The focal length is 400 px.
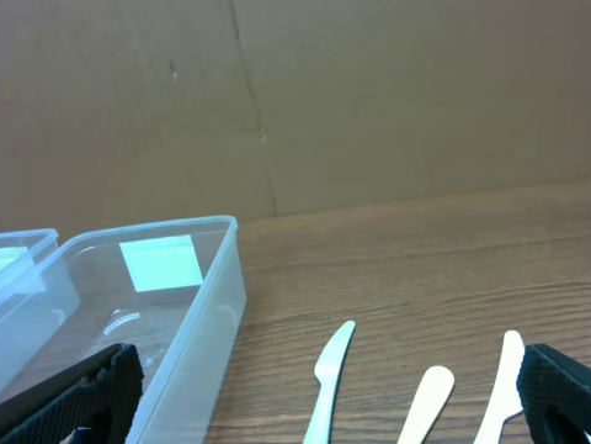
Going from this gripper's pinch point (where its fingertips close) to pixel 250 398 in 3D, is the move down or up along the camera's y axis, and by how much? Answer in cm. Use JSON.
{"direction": "down", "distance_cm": 10.9}

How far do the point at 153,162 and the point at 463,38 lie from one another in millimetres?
478

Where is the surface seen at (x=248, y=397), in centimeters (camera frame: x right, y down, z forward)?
(-3.8, 14.3, 32.9)

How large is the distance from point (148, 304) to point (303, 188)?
0.916 feet

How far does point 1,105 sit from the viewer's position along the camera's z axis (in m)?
0.604

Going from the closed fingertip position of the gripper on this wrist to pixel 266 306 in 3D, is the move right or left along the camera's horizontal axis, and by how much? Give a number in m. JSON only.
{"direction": "left", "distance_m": 0.037}

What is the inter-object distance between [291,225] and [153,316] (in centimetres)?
23.8

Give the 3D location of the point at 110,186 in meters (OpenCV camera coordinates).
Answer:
(-0.290, -0.055, 0.649)

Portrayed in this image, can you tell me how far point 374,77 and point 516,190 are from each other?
26.8cm

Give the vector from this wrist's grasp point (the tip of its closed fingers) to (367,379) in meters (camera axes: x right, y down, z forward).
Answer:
(0.052, 0.093, 0.226)

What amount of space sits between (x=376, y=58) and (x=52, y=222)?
57.7 cm

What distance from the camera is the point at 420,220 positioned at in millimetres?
547

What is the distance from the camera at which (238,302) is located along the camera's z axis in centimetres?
42.4

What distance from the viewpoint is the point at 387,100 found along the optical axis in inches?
21.89

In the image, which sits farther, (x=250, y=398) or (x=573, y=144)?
(x=573, y=144)

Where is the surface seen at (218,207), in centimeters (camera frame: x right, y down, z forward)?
(-12.2, -2.3, 65.1)

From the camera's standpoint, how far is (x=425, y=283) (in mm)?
418

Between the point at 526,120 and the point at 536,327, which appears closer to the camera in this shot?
the point at 536,327

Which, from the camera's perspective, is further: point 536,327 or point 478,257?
point 478,257

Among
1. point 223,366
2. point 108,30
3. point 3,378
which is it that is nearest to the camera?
point 223,366

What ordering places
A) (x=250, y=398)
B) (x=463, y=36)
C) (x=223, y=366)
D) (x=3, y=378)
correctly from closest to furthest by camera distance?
(x=250, y=398) < (x=223, y=366) < (x=3, y=378) < (x=463, y=36)

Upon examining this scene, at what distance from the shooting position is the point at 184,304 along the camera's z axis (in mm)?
465

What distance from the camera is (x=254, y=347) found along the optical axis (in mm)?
383

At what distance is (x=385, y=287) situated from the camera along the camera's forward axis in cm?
42.3

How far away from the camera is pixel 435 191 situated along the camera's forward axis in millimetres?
610

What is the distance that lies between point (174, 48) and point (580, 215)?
574 millimetres

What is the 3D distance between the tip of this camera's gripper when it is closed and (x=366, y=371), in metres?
0.255
